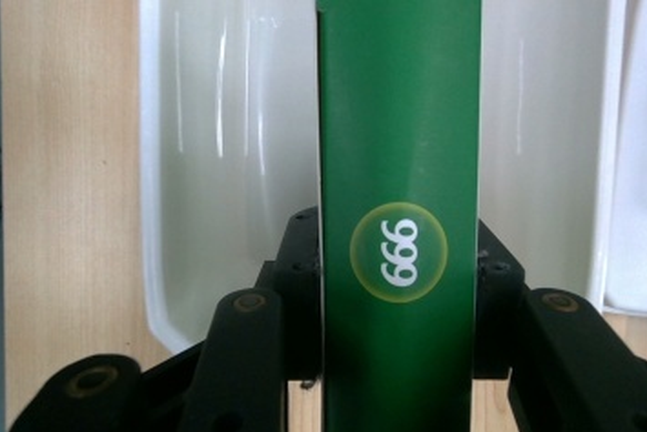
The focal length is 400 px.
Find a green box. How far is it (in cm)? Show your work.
Position in the image: (396, 46)
Endpoints: (321, 218), (476, 218)
Size in pixels = 476 - 321 = 155 px
Physical size ≈ 2.7 cm
Distance from the camera = focal length × physical size / size in pixels = 400 × 2.7 / 155 = 7.0 cm
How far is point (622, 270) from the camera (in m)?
0.267
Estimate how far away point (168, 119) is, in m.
0.260
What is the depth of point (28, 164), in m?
0.255
